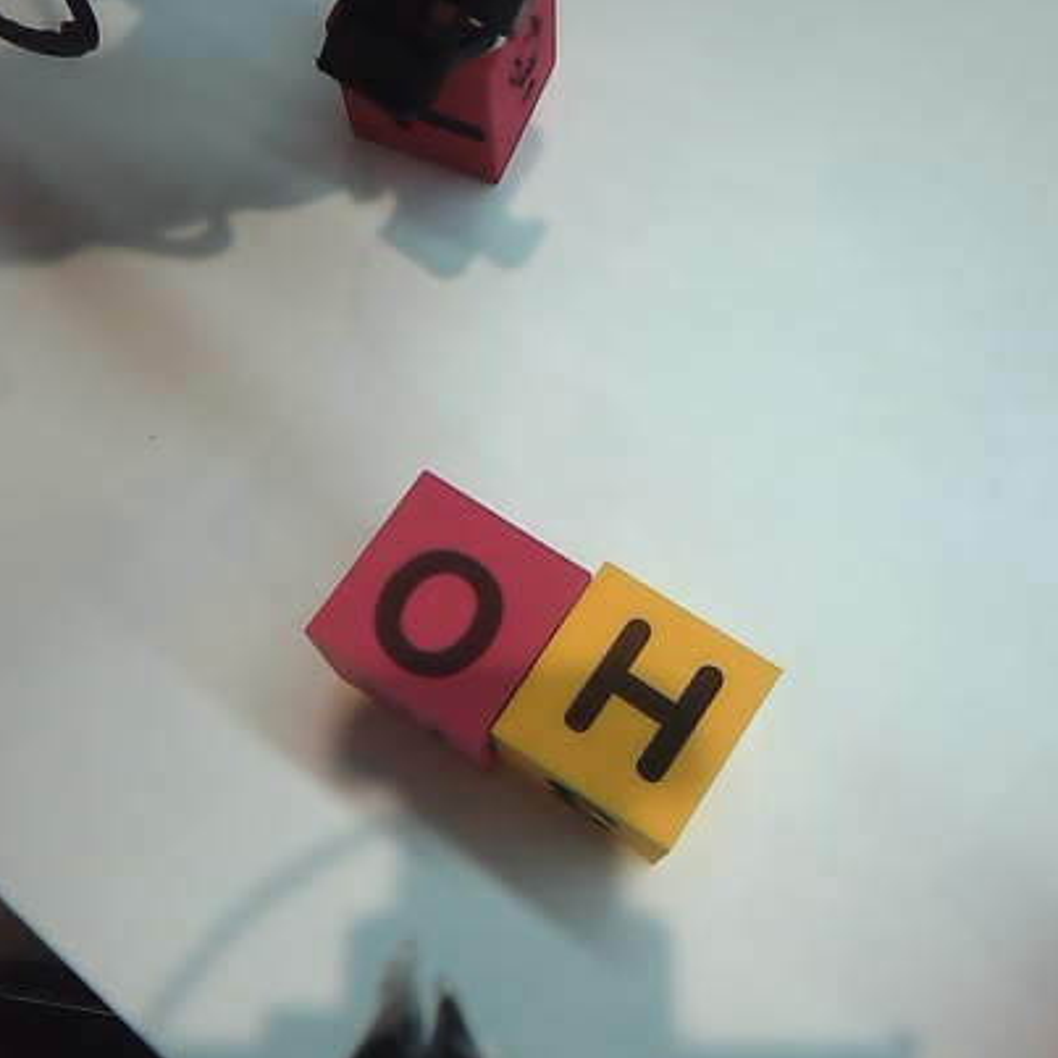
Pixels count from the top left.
> Camera distance of the yellow block at (641, 694)? Measure in cm.
27.8 cm
> Planning a pinch grasp: is the yellow block at (641, 694) narrower than the 7 cm finger gap? (Y/N)
Y
